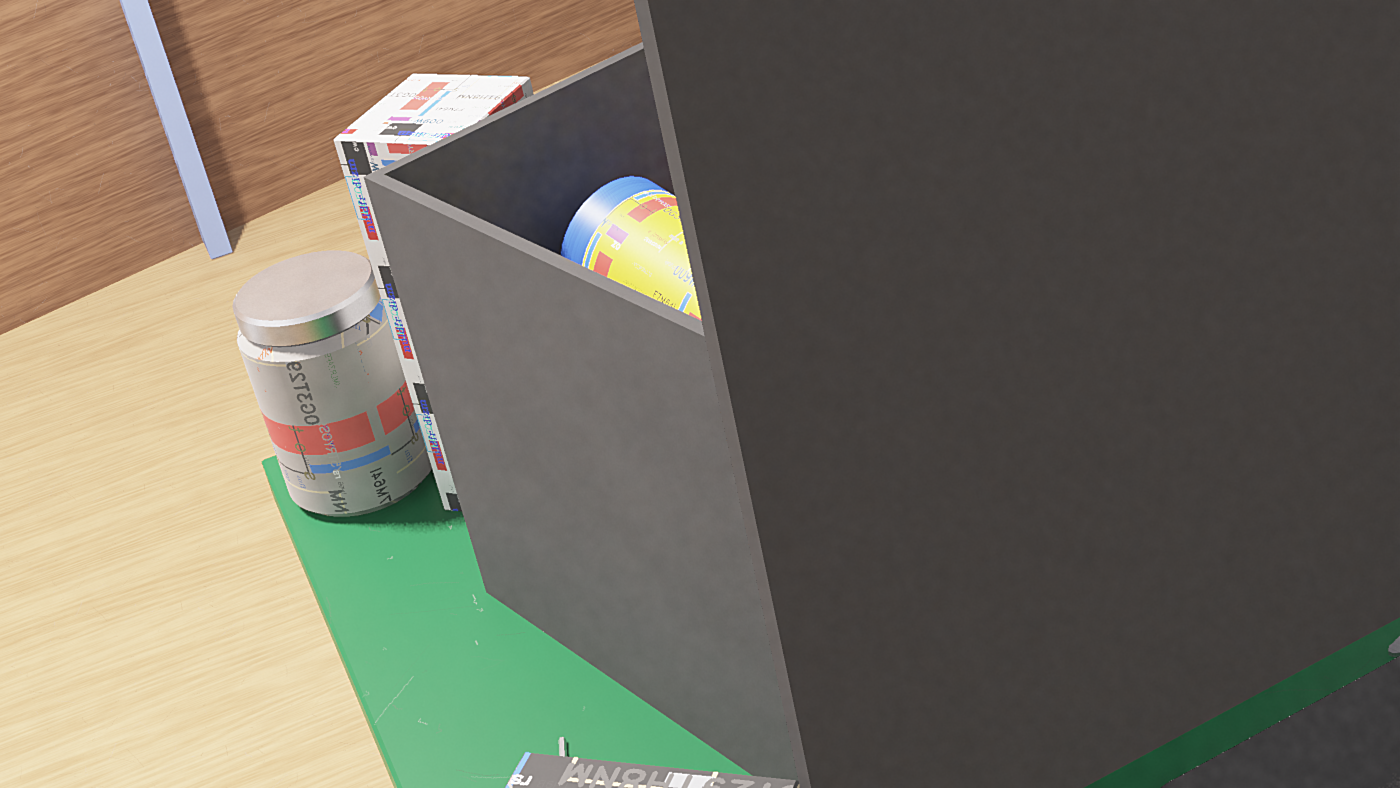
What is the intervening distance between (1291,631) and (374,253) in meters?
0.490

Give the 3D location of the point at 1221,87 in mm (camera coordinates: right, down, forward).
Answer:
(136, -80, 555)

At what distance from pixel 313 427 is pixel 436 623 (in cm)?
12.6

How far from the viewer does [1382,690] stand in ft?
2.689

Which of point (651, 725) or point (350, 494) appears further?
point (350, 494)

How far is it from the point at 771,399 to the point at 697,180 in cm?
6.5

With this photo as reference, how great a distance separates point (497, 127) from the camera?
91.4cm

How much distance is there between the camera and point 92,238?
319.1 centimetres

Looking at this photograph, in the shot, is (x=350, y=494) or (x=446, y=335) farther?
(x=350, y=494)

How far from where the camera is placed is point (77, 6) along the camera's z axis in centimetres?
305.8

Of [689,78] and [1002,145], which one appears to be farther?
[1002,145]

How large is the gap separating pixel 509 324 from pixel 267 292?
247mm

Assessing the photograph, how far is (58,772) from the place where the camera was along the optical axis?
224.2 centimetres

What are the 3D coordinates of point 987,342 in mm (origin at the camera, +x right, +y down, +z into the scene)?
(75, -13, 553)

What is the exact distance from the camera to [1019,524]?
0.585m

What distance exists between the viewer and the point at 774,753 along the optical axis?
0.833 meters

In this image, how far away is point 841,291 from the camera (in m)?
0.524
